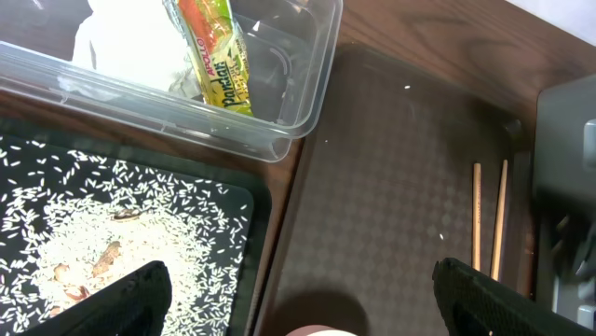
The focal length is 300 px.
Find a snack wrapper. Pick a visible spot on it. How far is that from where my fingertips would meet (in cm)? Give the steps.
Where the fingertips would meet: at (297, 275), depth ~ 9.5 cm
Snack wrapper: at (201, 18), depth ~ 25.6 cm
Ahead = object depth - fingertip depth = 25.6 - 9.5 = 16.1 cm
Right of the fingertips ~ -8.3 cm
Down from the fingertips ~ -16.1 cm
Total distance = sqrt(ahead**2 + right**2 + down**2) = sqrt(16.1**2 + (-8.3)**2 + (-16.1)**2) = 24.2 cm
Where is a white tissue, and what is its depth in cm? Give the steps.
Pixel: (131, 47)
Edges: (81, 23), (186, 52)
Size in the image = sqrt((186 - 81)**2 + (52 - 23)**2) = 109 px
True size ~ 9.4 cm
Distance = focal length * true size / size in the image = 300 * 9.4 / 109 = 25.9 cm
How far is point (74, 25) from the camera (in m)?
0.27
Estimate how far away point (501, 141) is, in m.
0.40
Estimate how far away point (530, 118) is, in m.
0.42
